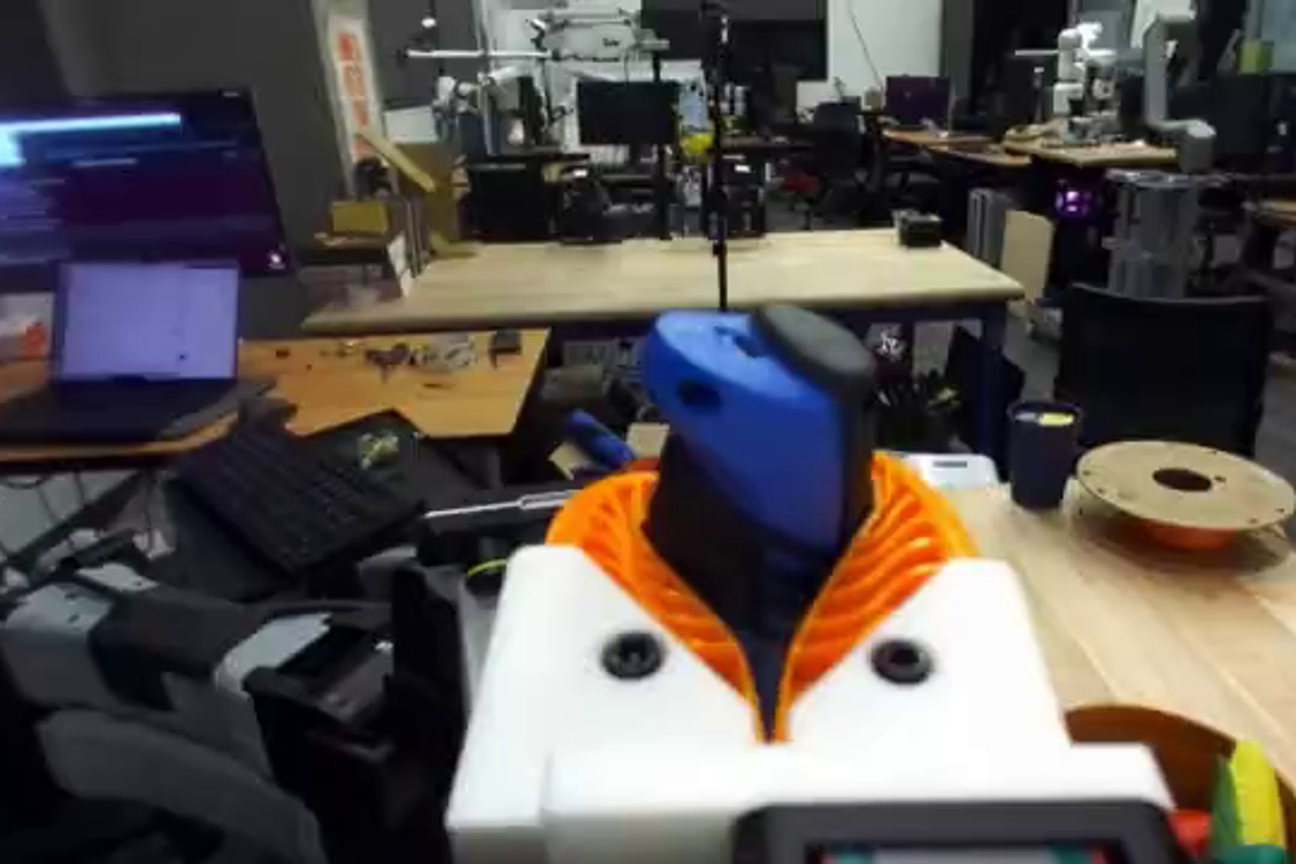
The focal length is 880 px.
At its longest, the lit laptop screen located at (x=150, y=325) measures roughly 0.38 metres.
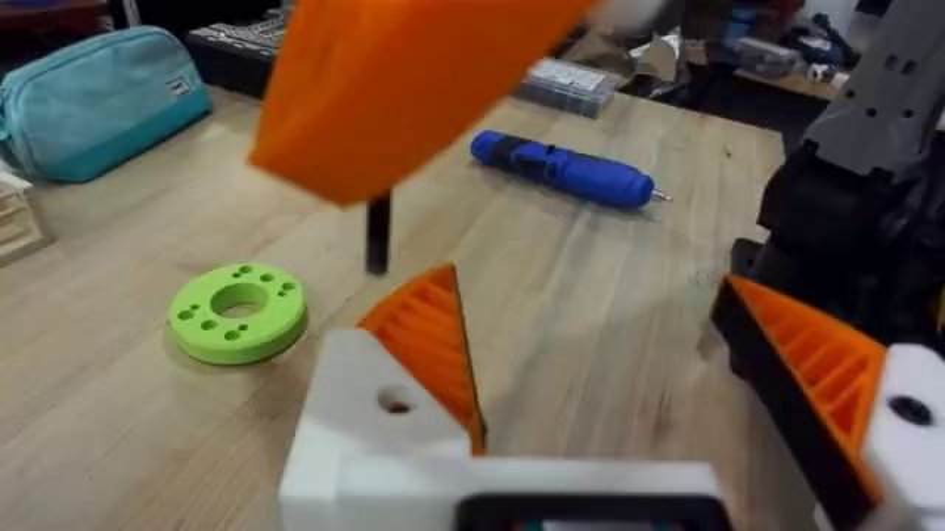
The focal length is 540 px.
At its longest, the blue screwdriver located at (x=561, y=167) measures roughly 0.23 metres.
